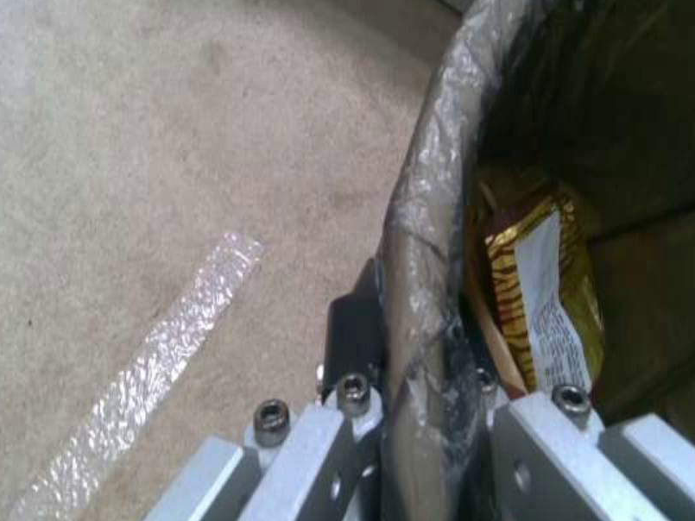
<question>How far from the camera would you say the surface at 17,325 is? Tell me briefly.</question>
<answer>Depth: 408 millimeters.</answer>
<question>Where along the depth axis is the surface at 243,201, counting from the camera? Answer in a sentence.</question>
<answer>Its depth is about 478 millimeters.</answer>
<question>What is the depth value of the surface at 249,66? Tell me briefly.</question>
<answer>566 millimeters from the camera.</answer>
<question>How far does the surface at 199,367 lie from the point of view of this shot? Answer in a sentence.</question>
<answer>I'd say 402 millimeters.</answer>
<question>From where this photo was taken, how far away is the surface at 387,9? Tell me briefly.</question>
<answer>Looks like 625 millimeters.</answer>
